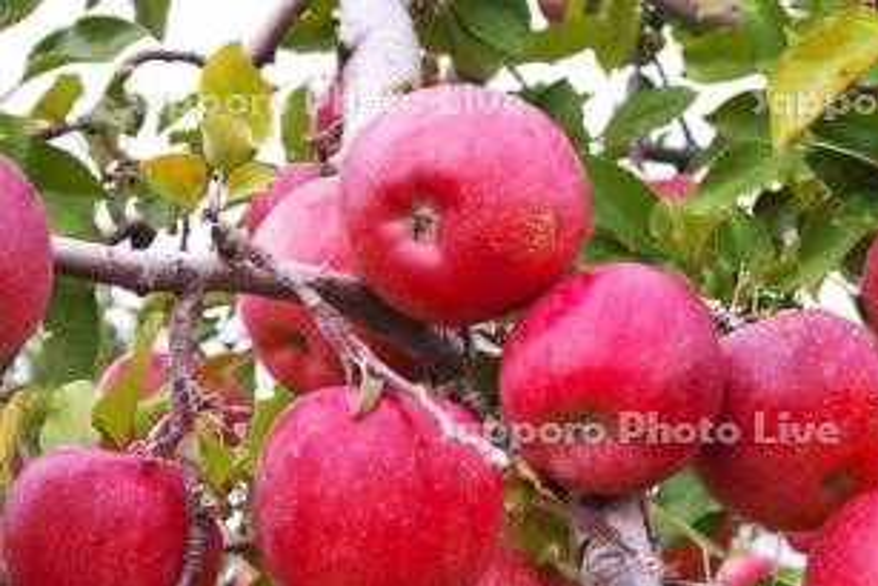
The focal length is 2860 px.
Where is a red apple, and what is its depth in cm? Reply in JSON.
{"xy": [464, 204], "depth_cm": 100.8}
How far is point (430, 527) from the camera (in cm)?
96.2
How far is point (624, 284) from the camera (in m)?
1.033
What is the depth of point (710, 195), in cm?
118.7
